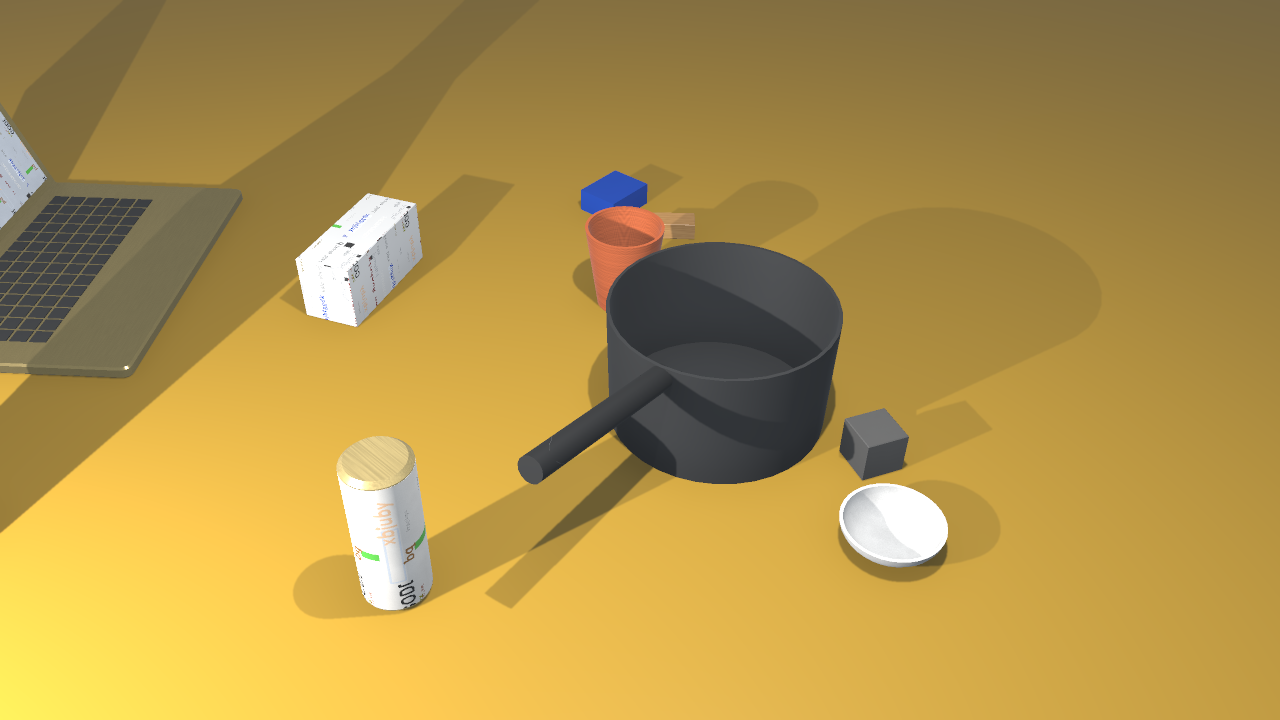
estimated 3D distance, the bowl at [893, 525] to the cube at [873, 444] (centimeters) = 6.9
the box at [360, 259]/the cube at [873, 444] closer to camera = cube
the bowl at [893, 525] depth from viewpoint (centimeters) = 90.2
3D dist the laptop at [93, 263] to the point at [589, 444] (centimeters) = 66.2
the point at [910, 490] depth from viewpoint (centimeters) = 90.7
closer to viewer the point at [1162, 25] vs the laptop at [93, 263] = laptop at [93, 263]
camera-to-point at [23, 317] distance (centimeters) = 108.5
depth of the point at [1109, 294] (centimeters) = 117.0
